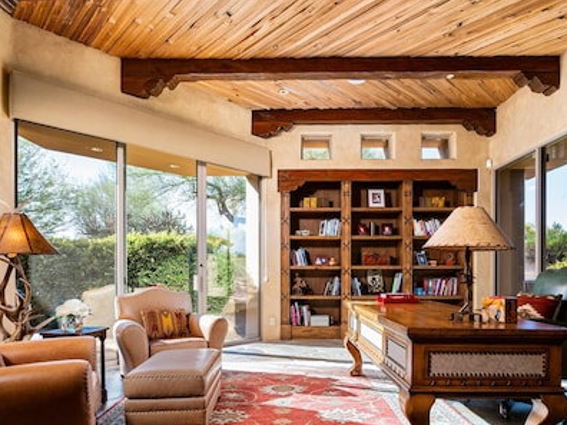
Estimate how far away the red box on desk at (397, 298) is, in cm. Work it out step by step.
Endpoints: (377, 299), (418, 298)
Real span ~ 34.3 cm
Span in pixels = sqrt((418 - 377)**2 + (299 - 298)**2) = 41 px
Focal length ~ 440 px
Depth = focal length * real span / span in pixels = 440 * 34.3 / 41 = 368.1 cm
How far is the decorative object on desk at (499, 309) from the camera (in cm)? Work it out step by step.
Endpoints: (480, 309), (517, 309)
Real span ~ 20.2 cm
Span in pixels = 517 - 480 = 37 px
Depth = focal length * real span / span in pixels = 440 * 20.2 / 37 = 240.2 cm
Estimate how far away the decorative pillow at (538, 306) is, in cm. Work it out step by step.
Endpoints: (517, 302), (560, 305)
Real span ~ 31.8 cm
Span in pixels = sqrt((560 - 517)**2 + (305 - 302)**2) = 43 px
Depth = focal length * real span / span in pixels = 440 * 31.8 / 43 = 325.4 cm
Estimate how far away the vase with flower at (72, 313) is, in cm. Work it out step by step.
Endpoints: (54, 311), (90, 311)
Real span ~ 26.3 cm
Span in pixels = 90 - 54 = 36 px
Depth = focal length * real span / span in pixels = 440 * 26.3 / 36 = 321.4 cm
